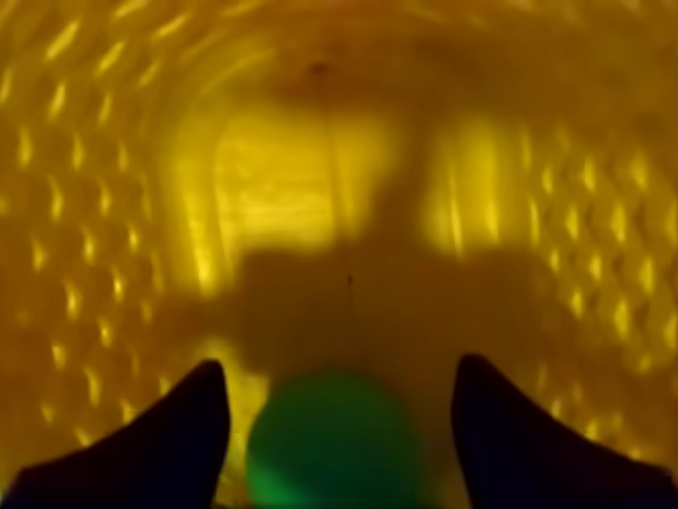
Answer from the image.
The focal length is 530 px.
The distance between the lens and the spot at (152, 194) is 174mm.
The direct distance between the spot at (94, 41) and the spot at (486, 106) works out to 126mm.
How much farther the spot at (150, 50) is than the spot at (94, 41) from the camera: 23mm.
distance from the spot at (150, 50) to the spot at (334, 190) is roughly 80mm
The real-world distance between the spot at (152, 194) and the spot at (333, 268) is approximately 69mm.
